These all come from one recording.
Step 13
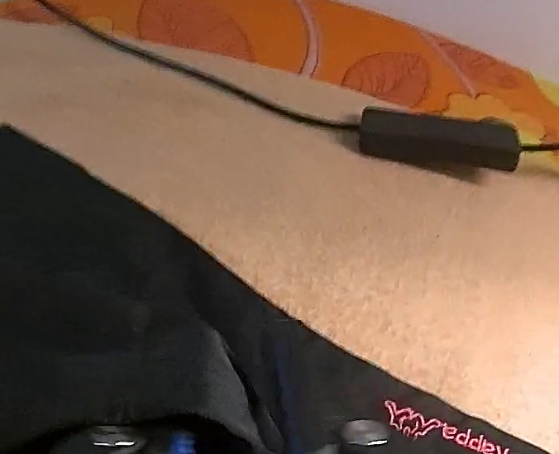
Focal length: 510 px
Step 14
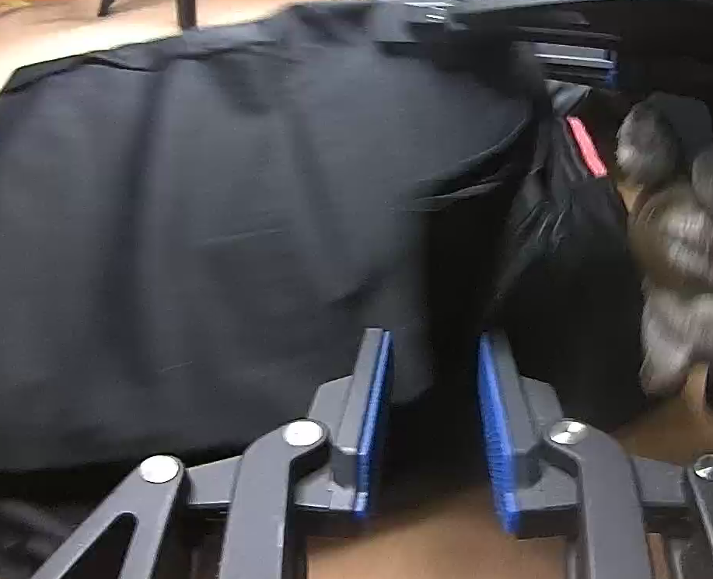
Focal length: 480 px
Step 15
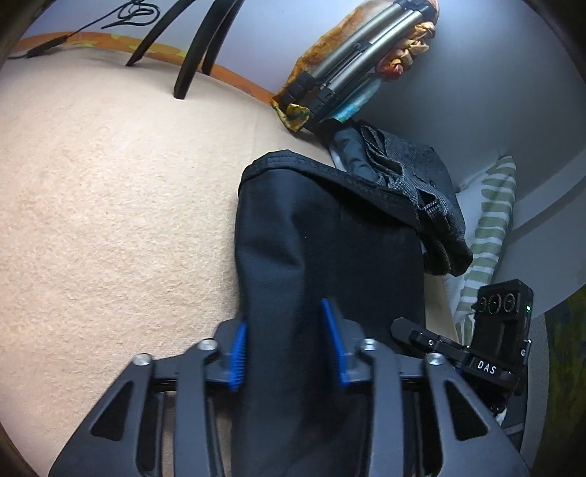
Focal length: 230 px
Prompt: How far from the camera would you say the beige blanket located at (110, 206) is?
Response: Around 9.1 cm.

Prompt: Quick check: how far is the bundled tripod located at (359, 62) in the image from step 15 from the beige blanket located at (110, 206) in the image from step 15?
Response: They're about 29.0 cm apart.

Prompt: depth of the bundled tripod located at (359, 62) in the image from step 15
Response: 20.0 cm or so.

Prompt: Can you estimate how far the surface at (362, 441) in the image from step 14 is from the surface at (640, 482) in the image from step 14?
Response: About 4.8 cm, straight-line.

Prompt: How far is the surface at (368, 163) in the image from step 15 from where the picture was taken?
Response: About 24.8 cm.

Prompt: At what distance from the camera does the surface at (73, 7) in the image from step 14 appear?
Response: Maybe 31.2 cm.

